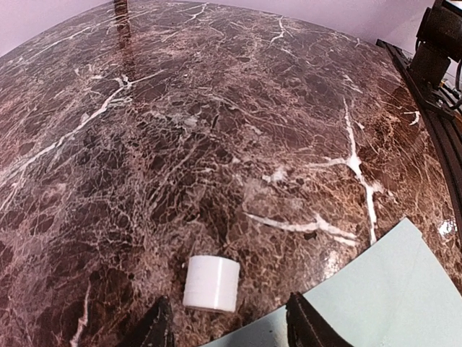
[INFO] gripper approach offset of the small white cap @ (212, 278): 0.008 metres
